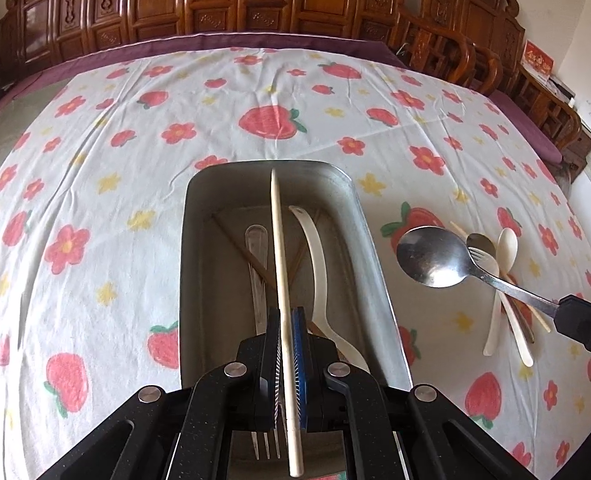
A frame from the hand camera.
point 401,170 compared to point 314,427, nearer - Point 314,427.
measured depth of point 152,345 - 17.2 centimetres.
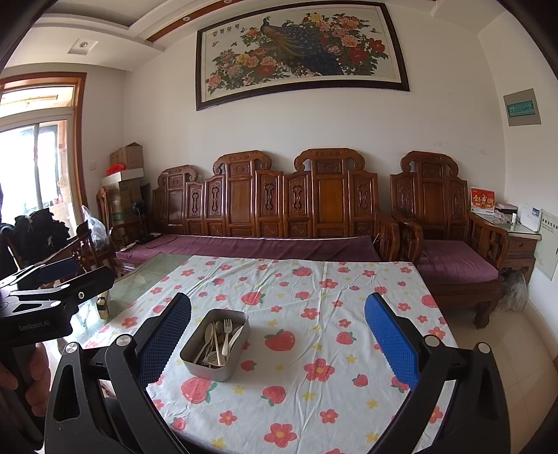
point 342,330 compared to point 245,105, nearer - Point 342,330.
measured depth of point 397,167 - 137.3 centimetres.
